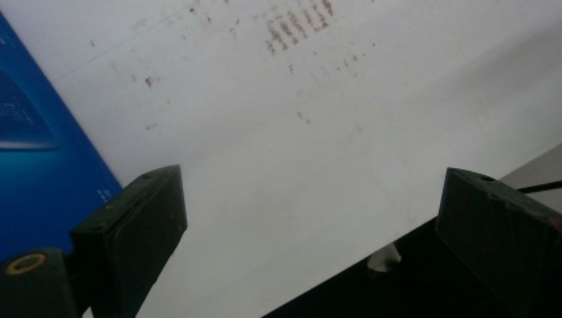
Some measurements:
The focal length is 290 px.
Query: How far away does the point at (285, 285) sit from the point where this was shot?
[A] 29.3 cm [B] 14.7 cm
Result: [A]
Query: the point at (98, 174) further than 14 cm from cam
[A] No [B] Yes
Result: [B]
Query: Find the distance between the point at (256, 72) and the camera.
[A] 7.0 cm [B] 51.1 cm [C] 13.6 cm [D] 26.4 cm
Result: [D]
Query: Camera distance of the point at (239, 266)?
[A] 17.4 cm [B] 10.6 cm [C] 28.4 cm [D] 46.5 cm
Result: [C]
